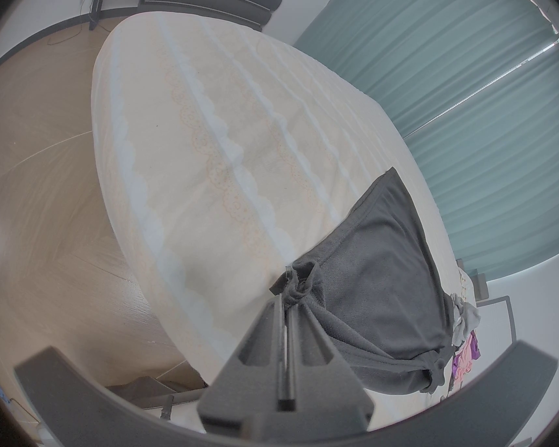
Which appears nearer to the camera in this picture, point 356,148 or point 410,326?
point 410,326

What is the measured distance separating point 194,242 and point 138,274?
0.05 metres

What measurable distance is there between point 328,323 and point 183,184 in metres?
0.15

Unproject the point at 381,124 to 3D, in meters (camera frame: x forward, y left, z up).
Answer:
(0.611, -0.456, 0.443)

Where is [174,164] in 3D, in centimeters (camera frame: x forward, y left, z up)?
(10.3, 7.4, 4.0)

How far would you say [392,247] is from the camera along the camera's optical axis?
0.746 ft

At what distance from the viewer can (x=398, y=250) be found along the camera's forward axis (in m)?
0.24

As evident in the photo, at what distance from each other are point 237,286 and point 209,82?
0.650 feet

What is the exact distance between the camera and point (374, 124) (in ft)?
1.63

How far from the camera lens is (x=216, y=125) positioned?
0.422 ft

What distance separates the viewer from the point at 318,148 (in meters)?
0.20

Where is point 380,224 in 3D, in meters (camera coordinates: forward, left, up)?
(0.228, -0.149, -0.003)

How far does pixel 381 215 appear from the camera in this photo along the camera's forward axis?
23.4 cm

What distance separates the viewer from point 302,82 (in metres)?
0.27

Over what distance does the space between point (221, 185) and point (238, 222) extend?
3.0 cm

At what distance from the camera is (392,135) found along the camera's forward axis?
2.222ft

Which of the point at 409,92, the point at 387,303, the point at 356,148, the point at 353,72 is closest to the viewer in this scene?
the point at 387,303

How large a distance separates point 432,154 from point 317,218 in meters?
1.63

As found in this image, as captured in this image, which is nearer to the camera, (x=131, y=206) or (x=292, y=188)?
(x=131, y=206)

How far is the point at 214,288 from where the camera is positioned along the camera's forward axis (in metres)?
0.10

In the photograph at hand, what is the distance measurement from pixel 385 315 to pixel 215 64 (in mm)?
371

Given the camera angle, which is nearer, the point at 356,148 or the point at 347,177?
the point at 347,177

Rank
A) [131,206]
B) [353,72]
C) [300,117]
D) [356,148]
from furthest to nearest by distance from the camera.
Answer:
[353,72] > [356,148] > [300,117] > [131,206]
